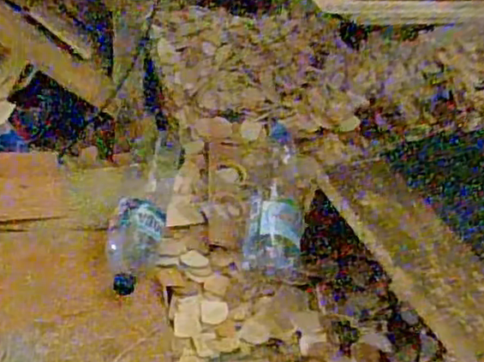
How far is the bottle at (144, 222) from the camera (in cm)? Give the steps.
Opposite edges: (167, 134), (116, 293)
Real span ≈ 27.7 cm
Span in the image = √((167 − 116)² + (293 − 134)²) = 167 px
Focal length ≈ 600 px
Depth = focal length × real span / span in the image = 600 × 27.7 / 167 = 99.5 cm
